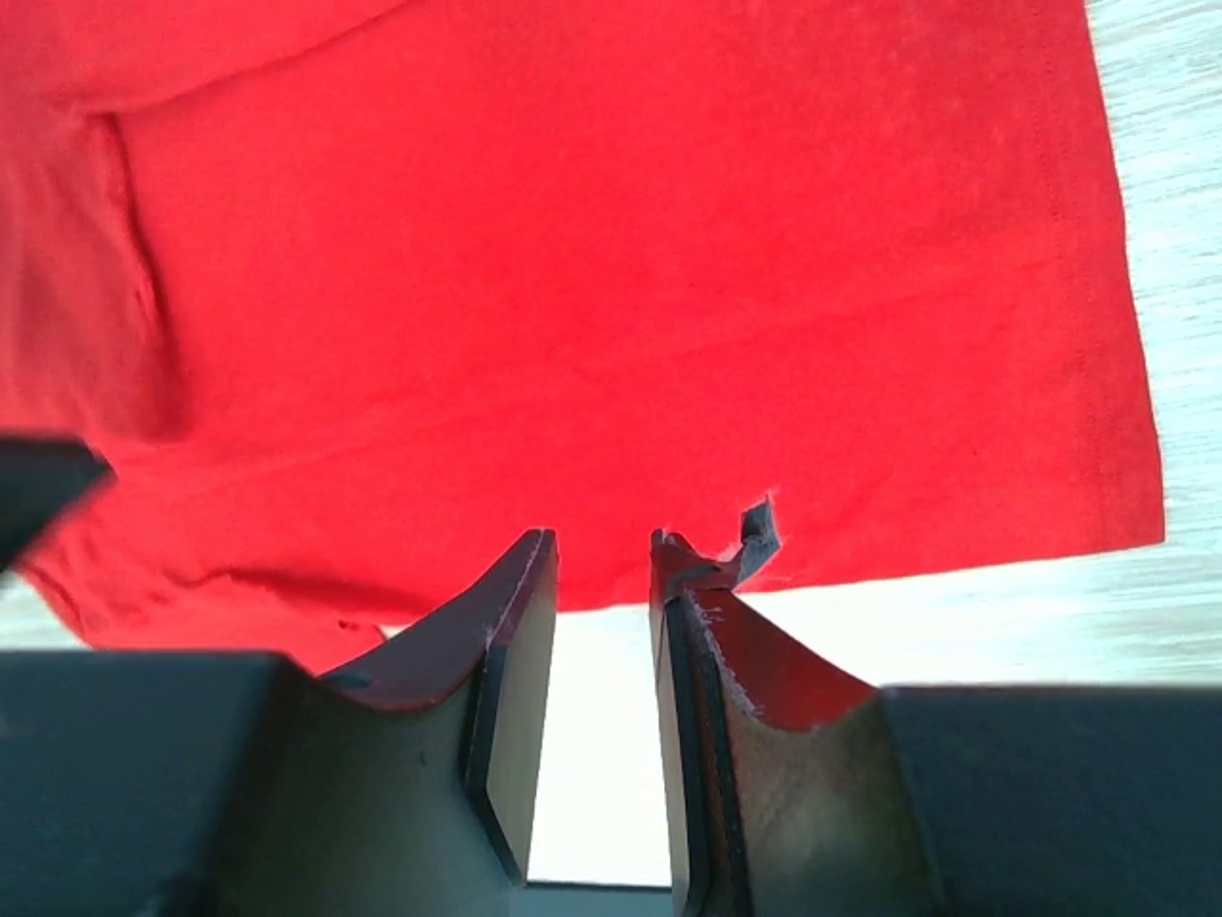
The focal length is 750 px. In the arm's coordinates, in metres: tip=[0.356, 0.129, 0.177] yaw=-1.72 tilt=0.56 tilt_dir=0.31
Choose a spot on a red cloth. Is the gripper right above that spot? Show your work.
Red cloth: at (600, 272)
Spot straight below the gripper: (717, 356)
Error right in the picture ~ -0.048 m
Error up in the picture ~ 0.030 m
Picture right, in the arm's axes = (cos(yaw), sin(yaw)) = (cos(-1.72), sin(-1.72)) = (-0.149, -0.989)
Picture up, in the arm's axes = (-sin(yaw), cos(yaw)) = (0.989, -0.149)
Move = error right * picture right + error up * picture up = -0.048 * (-0.149, -0.989) + 0.030 * (0.989, -0.149) = (0.037, 0.043) m
Goal = tip + move = (0.356, 0.129) + (0.037, 0.043) = (0.393, 0.172) m
Length of the move = sqrt(0.037**2 + 0.043**2) = 0.057 m
Lined up (within 0.02 m)? 0.057 >= 0.02, so no
